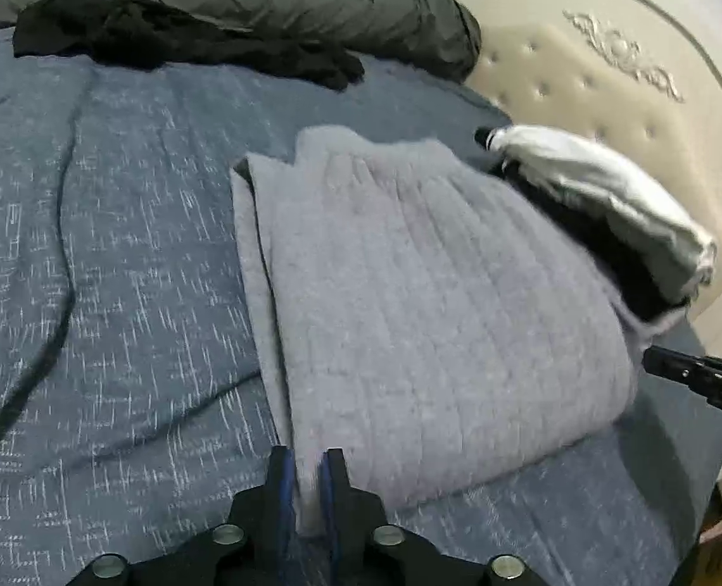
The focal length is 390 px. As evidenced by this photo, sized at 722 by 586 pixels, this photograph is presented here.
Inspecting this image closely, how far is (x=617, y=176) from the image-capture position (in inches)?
16.07

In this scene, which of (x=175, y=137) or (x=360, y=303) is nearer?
(x=360, y=303)

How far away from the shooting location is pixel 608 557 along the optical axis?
0.183 m

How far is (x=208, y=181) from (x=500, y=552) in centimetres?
31.2

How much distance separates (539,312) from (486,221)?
7.1cm

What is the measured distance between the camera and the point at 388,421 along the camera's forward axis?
0.149m

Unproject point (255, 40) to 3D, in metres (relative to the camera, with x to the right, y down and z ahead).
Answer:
(-0.155, -0.435, 0.542)

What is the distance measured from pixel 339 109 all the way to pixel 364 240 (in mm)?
391

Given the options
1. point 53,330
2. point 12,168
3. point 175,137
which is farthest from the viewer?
point 175,137

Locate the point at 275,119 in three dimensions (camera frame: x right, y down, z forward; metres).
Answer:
(-0.090, -0.200, 0.407)

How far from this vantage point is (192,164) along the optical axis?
0.282 metres

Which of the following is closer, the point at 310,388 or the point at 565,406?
the point at 310,388

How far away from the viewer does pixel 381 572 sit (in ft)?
0.212

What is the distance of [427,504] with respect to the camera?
0.557 feet

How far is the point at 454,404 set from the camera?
166 millimetres

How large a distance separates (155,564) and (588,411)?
0.790 feet

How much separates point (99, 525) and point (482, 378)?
0.183 m

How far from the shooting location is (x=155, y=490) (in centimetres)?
12.6

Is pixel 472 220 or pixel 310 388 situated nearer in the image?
pixel 310 388

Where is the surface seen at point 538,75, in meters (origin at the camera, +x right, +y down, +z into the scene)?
(0.484, -0.589, 0.847)

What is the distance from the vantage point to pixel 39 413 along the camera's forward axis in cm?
12.2

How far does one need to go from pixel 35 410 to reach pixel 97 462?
40mm

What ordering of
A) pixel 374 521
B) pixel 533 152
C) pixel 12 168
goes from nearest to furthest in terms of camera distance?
1. pixel 374 521
2. pixel 12 168
3. pixel 533 152
